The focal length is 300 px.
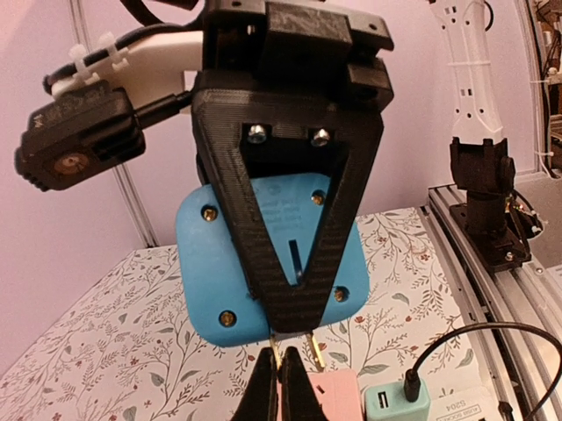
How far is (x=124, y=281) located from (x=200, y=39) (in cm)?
62.0

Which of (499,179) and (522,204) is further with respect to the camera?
(522,204)

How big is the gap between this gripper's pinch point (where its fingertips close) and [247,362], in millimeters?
246

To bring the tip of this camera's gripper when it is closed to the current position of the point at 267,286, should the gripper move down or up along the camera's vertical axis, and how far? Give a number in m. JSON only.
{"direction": "up", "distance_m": 0.028}

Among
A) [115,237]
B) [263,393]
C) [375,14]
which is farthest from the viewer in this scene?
[115,237]

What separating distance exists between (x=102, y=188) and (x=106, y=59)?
2.331 feet

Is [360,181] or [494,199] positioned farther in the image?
[494,199]

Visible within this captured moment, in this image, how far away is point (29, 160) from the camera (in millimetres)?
84

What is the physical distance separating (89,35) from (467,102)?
88.2cm

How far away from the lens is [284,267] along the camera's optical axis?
97 mm

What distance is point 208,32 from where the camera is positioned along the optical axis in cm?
8.2

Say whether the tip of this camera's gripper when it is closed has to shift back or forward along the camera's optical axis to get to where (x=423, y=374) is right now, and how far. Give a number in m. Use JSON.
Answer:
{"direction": "forward", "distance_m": 0.132}

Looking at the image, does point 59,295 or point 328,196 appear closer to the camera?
point 328,196

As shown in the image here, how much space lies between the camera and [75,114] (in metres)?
0.088

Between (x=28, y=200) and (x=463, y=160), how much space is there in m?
0.772

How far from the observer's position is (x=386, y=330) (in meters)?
0.293

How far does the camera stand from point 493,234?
1.150 feet

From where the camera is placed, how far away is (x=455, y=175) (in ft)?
1.164

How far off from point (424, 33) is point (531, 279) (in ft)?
1.584

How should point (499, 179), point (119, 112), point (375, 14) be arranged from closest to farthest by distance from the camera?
point (119, 112)
point (499, 179)
point (375, 14)

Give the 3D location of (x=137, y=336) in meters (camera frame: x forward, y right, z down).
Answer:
(0.391, -0.213, 0.198)

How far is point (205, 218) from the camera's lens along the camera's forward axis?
0.324 feet

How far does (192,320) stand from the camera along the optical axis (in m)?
0.088

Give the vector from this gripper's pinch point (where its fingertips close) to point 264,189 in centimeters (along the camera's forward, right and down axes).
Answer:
(1.0, -0.5, -5.8)

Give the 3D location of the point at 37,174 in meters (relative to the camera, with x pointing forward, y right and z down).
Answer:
(0.093, -0.096, -0.012)

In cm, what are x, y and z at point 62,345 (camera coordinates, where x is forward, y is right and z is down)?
(39.6, -38.1, 24.7)

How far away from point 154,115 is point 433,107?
58.7 centimetres
